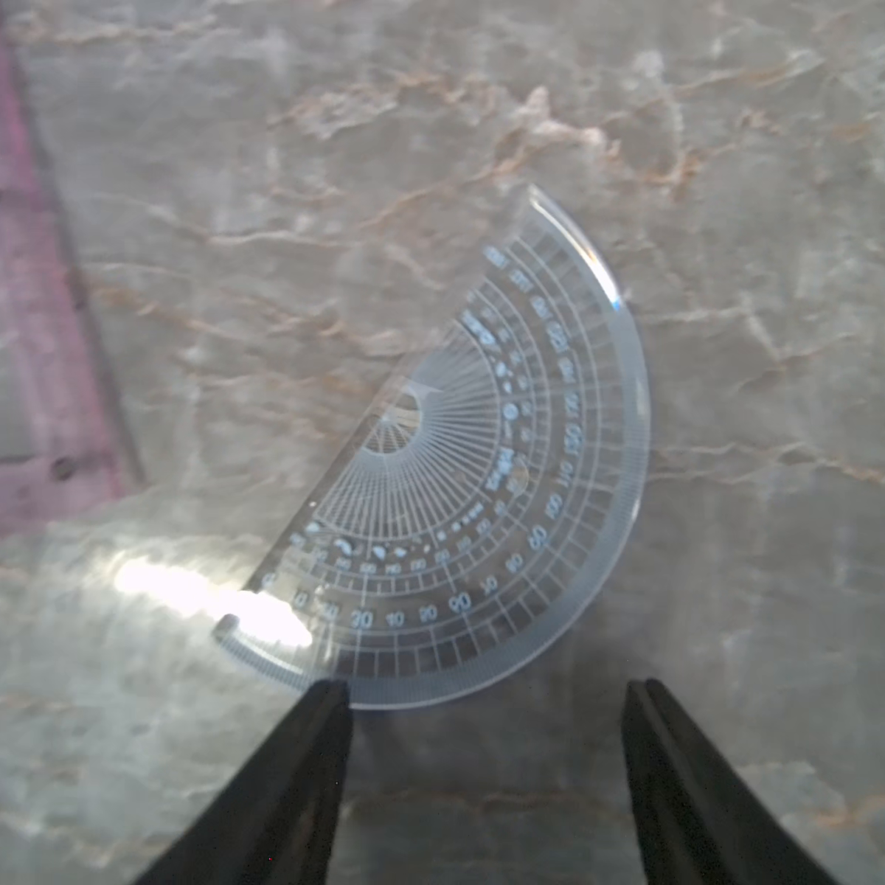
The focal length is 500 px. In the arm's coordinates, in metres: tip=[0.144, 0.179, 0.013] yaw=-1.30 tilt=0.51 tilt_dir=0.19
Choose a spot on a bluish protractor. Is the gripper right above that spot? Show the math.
Bluish protractor: pixel (499, 498)
Where the gripper would land: (482, 703)
Offset right in the picture ≈ 0.002 m
Offset up in the picture ≈ 0.038 m
Picture right, in the arm's axes = (cos(yaw), sin(yaw)) = (cos(-1.30), sin(-1.30)) = (0.267, -0.964)
Picture up, in the arm's axes = (-sin(yaw), cos(yaw)) = (0.964, 0.267)
Move = offset right × picture right + offset up × picture up = 0.002 × (0.267, -0.964) + 0.038 × (0.964, 0.267) = (0.037, 0.008) m
Target = tip + move = (0.144, 0.179) + (0.037, 0.008) = (0.181, 0.187) m
Length of the move = √(0.037² + 0.008²) = 0.038 m
Lined up (within 0.02 m)? 0.038 ≥ 0.02, so no
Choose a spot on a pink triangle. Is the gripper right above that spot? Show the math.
Pink triangle: pixel (35, 307)
Where the gripper would land: (482, 703)
Offset right in the picture ≈ -0.089 m
Offset up in the picture ≈ 0.072 m
Picture right, in the arm's axes = (cos(yaw), sin(yaw)) = (cos(-1.30), sin(-1.30)) = (0.267, -0.964)
Picture up, in the arm's axes = (-sin(yaw), cos(yaw)) = (0.964, 0.267)
Move = offset right × picture right + offset up × picture up = -0.089 × (0.267, -0.964) + 0.072 × (0.964, 0.267) = (0.046, 0.105) m
Target = tip + move = (0.144, 0.179) + (0.046, 0.105) = (0.190, 0.284) m
Length of the move = √(0.046² + 0.105²) = 0.115 m
Lined up (within 0.02 m)? 0.115 ≥ 0.02, so no
